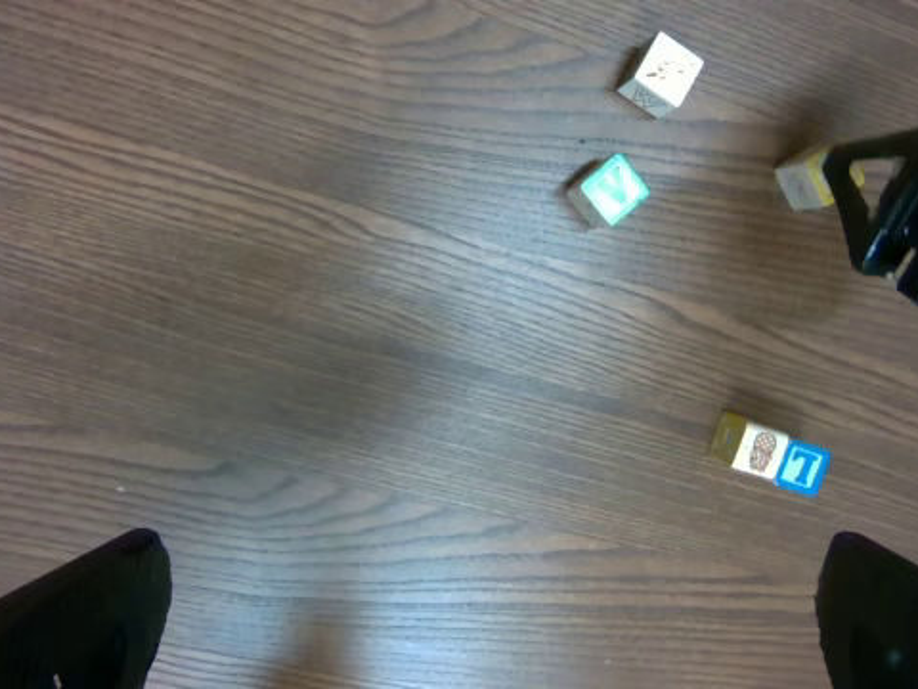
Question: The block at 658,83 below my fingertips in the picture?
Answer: no

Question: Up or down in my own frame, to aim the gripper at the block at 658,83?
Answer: up

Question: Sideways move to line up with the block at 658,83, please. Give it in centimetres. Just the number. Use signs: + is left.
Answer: -9.5

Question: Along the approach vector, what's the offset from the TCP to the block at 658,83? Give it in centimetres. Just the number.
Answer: 29.5

